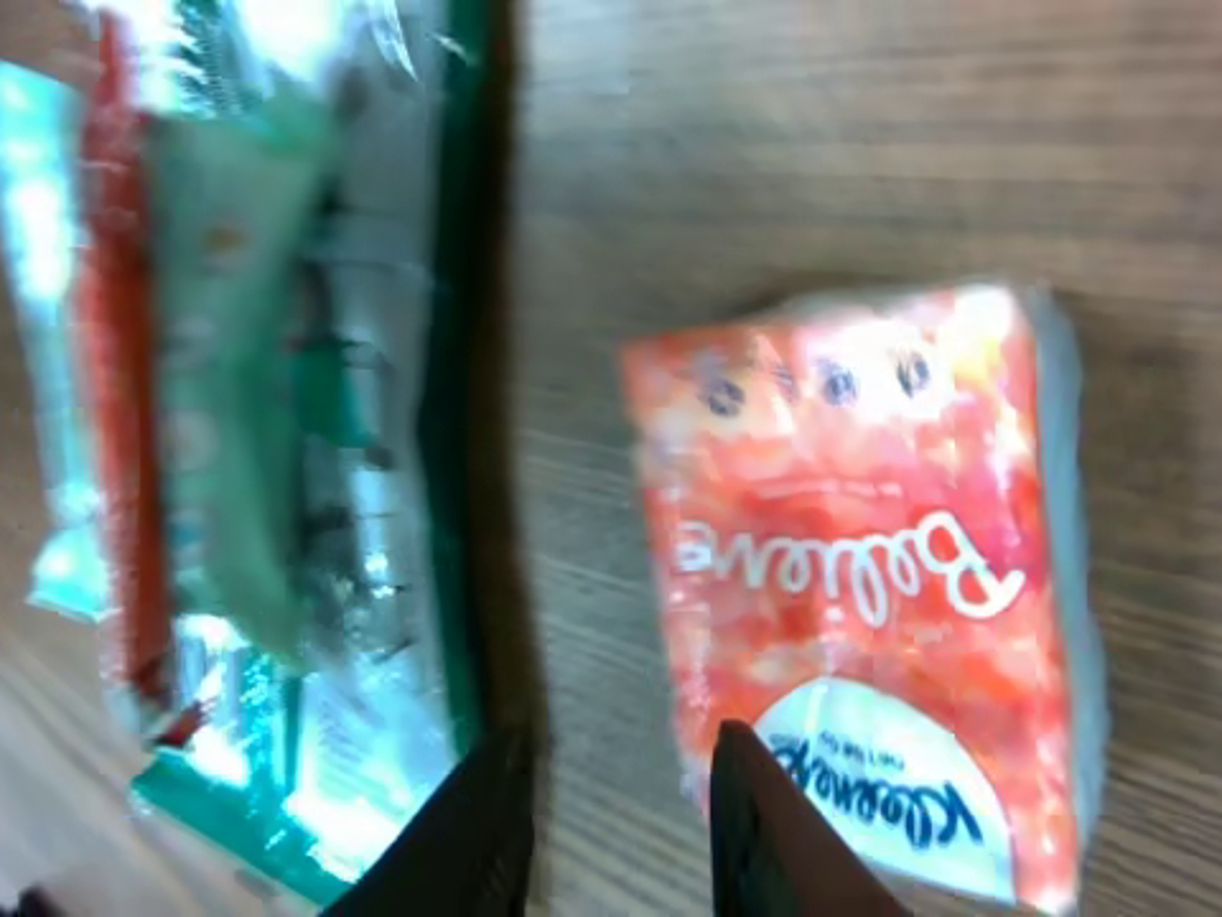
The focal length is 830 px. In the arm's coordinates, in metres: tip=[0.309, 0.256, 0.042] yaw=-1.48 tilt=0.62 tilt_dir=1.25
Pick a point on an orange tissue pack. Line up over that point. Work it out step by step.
Orange tissue pack: at (871, 551)
Going straight down, the gripper lands at: (716, 680)
Gap right in the picture ≈ 0.021 m
Gap up in the picture ≈ 0.023 m
Picture right, in the arm's axes = (cos(yaw), sin(yaw)) = (cos(-1.48), sin(-1.48)) = (0.091, -0.996)
Picture up, in the arm's axes = (-sin(yaw), cos(yaw)) = (0.996, 0.091)
Move = gap right · picture right + gap up · picture up = 0.021 · (0.091, -0.996) + 0.023 · (0.996, 0.091) = (0.025, -0.019) m
New position = tip + move = (0.309, 0.256) + (0.025, -0.019) = (0.334, 0.237) m
Distance to move = √(0.025² + (-0.019)²) = 0.031 m
Lined up to begin with (within 0.02 m)? 0.031 ≥ 0.02, so no
